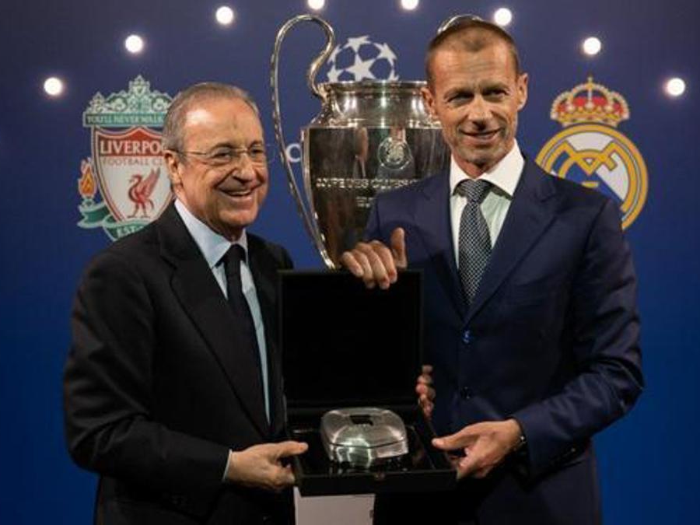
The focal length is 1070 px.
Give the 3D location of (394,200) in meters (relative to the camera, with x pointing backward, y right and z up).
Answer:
(-1.86, 0.08, 0.11)

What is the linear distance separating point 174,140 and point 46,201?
125 cm

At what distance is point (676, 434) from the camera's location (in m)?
3.04

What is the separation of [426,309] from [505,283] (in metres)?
0.14

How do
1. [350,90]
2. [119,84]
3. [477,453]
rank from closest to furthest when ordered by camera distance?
1. [477,453]
2. [350,90]
3. [119,84]

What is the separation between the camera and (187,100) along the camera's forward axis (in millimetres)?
1788

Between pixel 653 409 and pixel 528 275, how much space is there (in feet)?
4.98

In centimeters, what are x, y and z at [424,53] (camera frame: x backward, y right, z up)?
(-293, 20, 57)

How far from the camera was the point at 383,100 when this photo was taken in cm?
227

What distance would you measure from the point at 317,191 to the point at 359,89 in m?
0.23

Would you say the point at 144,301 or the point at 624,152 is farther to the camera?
the point at 624,152

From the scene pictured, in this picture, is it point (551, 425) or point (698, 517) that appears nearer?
point (551, 425)

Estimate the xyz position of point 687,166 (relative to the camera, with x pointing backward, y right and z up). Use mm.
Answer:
(-2960, 931, 266)

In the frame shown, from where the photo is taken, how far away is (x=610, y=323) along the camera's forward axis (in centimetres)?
169

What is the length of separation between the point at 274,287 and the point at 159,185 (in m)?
1.09

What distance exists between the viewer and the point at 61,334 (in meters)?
2.99

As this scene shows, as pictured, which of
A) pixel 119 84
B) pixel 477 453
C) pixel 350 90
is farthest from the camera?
pixel 119 84

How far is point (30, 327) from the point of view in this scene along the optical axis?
2.98 meters

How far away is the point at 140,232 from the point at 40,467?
1479 millimetres

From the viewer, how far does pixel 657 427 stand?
304cm

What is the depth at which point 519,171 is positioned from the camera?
179 centimetres

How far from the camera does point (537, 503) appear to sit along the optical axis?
5.56 feet
